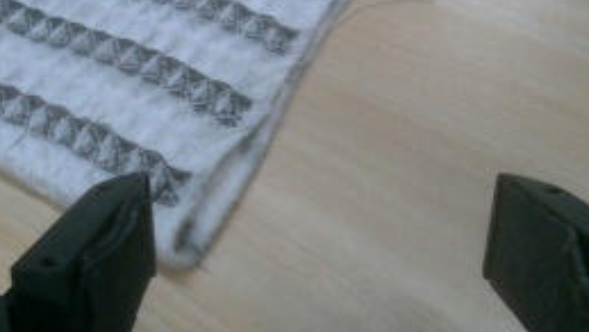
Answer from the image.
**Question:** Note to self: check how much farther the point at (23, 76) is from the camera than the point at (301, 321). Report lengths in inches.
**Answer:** 1.6 inches

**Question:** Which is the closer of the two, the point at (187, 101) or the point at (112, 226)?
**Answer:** the point at (112, 226)

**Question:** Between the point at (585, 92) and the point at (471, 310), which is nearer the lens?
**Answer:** the point at (471, 310)

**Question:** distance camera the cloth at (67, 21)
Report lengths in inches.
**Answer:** 7.3 inches

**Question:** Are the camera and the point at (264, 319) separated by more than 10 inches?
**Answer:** nope

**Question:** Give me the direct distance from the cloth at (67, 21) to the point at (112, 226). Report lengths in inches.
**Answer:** 5.4 inches

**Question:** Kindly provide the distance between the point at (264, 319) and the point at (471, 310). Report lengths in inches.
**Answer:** 2.2 inches

